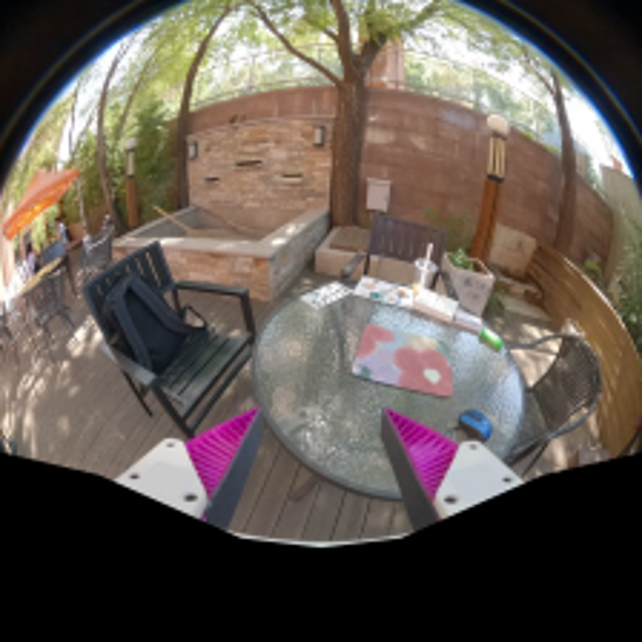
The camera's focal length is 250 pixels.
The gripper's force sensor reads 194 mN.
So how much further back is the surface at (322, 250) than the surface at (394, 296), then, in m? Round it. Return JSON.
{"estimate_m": 1.6}
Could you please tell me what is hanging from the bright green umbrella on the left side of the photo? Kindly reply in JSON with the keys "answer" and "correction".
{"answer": null, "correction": "The umbrella on the left is orange, not bright green, and nothing can be clearly seen hanging from it."}
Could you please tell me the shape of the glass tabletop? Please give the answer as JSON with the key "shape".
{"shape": "round"}
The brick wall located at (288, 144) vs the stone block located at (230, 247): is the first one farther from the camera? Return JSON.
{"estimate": true}
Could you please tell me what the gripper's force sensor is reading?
The gripper's force sensor is reading 194 mN.
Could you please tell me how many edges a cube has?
Twelve edges
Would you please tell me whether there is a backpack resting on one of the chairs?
Yes, there is a dark backpack resting on a chair.
